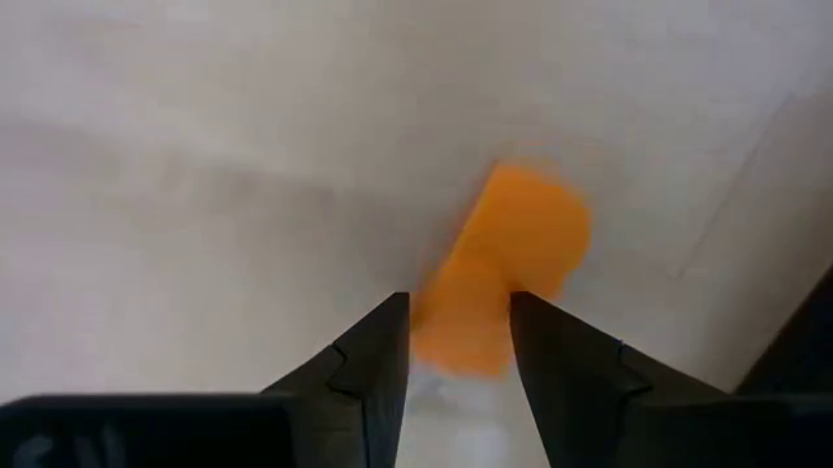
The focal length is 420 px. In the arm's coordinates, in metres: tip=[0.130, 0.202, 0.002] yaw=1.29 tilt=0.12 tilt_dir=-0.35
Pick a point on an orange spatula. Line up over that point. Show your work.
Orange spatula: at (522, 242)
Where the gripper would land: (457, 294)
Gap right in the image: about 0.016 m
Gap up in the image: about 0.016 m
Image right, in the arm's axes = (cos(yaw), sin(yaw)) = (cos(1.29), sin(1.29)) = (0.277, 0.961)
Image up, in the arm's axes = (-sin(yaw), cos(yaw)) = (-0.961, 0.277)
Move = gap right * image right + gap up * image up = 0.016 * (0.277, 0.961) + 0.016 * (-0.961, 0.277) = (-0.011, 0.020) m
New position = tip + move = (0.130, 0.202) + (-0.011, 0.020) = (0.119, 0.222) m
Distance to move = sqrt((-0.011)^2 + 0.020^2) = 0.023 m
Lined up before the move (within 0.02 m)? 0.023 >= 0.02, so no
